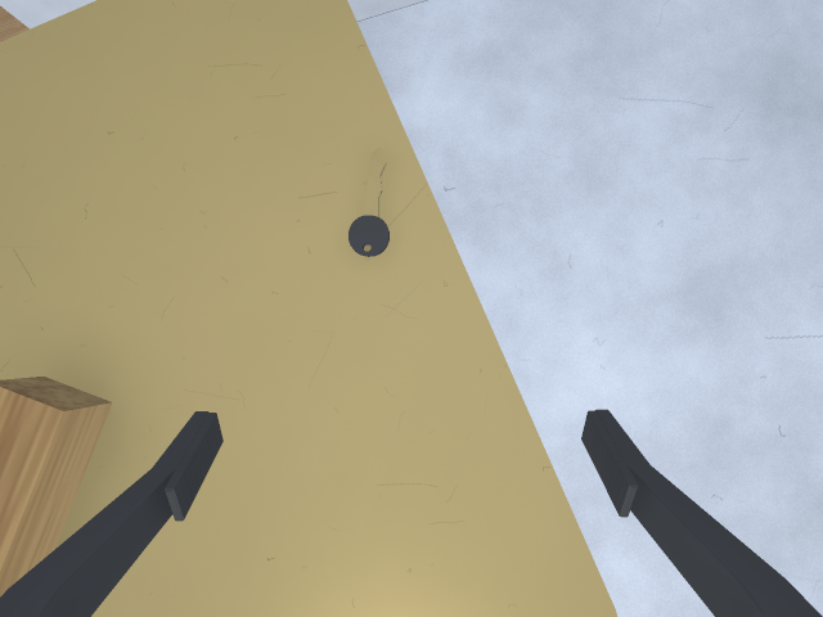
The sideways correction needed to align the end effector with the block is 15 cm left.
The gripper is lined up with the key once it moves 2 cm left and 3 cm up.
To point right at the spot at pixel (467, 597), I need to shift 3 cm right and 12 cm down.
